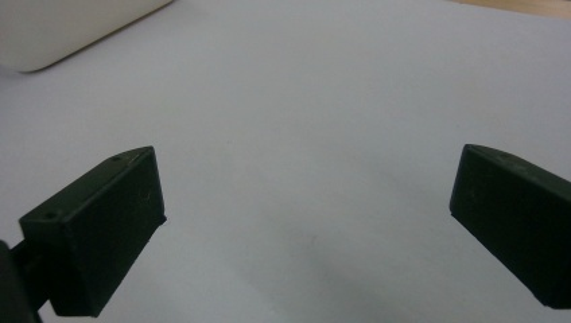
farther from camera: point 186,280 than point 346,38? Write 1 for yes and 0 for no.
0
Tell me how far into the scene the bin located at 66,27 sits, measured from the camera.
about 32.4cm
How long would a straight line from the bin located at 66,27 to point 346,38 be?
about 31.0cm
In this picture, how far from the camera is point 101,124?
about 25.7cm
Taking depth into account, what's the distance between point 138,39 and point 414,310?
about 39.1cm
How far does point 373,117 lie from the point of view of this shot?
about 22.8cm
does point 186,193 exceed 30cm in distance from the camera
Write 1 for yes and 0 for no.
0
